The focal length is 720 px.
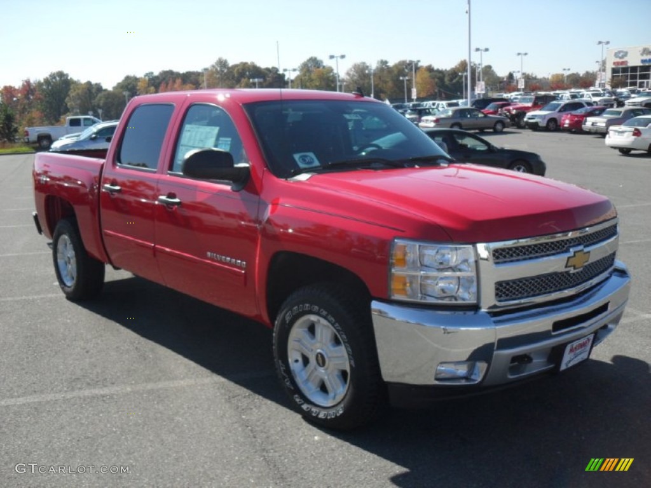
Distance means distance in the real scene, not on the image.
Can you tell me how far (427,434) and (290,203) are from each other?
5.07 ft

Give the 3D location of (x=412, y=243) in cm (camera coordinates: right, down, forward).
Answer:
(43, 0, 358)

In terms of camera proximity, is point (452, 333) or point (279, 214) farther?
point (279, 214)

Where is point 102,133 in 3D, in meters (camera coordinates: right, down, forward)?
(-8.74, -4.32, 28.23)

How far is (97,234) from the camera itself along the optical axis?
6.27m

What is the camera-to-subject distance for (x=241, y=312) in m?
4.75

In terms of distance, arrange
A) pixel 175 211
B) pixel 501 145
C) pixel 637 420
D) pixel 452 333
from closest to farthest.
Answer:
pixel 452 333 < pixel 637 420 < pixel 175 211 < pixel 501 145

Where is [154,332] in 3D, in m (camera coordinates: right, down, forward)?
(-1.46, 0.76, 6.16)

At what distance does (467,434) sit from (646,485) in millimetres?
969

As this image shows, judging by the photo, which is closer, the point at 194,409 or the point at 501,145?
the point at 194,409

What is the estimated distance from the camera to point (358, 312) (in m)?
3.87

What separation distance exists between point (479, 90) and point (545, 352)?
68.6 m

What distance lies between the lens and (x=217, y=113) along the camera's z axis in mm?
5074

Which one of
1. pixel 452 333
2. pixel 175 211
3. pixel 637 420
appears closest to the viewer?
pixel 452 333

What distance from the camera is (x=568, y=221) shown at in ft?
12.7

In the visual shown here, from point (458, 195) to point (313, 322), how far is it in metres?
1.10

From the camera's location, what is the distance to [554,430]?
409 cm

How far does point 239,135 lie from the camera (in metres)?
4.80

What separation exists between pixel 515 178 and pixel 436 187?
2.40 ft

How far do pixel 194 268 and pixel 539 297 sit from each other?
2.40 meters

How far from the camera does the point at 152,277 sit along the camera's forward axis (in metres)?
5.67

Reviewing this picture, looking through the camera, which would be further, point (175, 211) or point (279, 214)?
point (175, 211)

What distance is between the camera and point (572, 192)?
432 cm
